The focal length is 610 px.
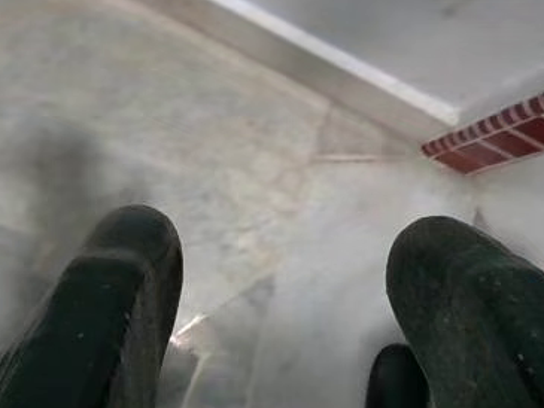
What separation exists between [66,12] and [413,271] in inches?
25.81

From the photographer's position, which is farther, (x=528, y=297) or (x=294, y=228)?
(x=294, y=228)

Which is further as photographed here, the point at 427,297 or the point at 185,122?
the point at 185,122

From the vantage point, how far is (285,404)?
65.5 centimetres

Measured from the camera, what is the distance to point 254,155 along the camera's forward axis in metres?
0.681

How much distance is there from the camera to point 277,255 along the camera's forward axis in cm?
67.3

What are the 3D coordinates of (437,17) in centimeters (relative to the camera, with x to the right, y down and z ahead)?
(13.4, -15.2, 49.2)

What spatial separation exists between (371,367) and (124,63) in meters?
0.437

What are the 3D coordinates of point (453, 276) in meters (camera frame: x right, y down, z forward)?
(0.025, 0.010, 0.084)

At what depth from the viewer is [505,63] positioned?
512 millimetres

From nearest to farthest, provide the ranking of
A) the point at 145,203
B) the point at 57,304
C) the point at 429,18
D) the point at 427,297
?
1. the point at 57,304
2. the point at 427,297
3. the point at 429,18
4. the point at 145,203

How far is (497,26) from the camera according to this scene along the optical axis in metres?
0.471

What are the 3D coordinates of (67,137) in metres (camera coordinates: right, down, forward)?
(-0.222, -0.072, 0.643)

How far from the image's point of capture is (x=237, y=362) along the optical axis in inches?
25.59

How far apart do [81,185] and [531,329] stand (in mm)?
619

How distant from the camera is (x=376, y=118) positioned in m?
0.703

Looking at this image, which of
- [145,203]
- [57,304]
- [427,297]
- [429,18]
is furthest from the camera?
[145,203]

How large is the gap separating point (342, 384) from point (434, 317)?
2.008 feet

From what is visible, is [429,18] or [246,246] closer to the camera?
[429,18]

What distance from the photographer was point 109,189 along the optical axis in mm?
645

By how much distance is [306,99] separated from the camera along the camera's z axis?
70.0 cm

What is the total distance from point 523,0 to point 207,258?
39.3 centimetres

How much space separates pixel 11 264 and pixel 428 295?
0.606m
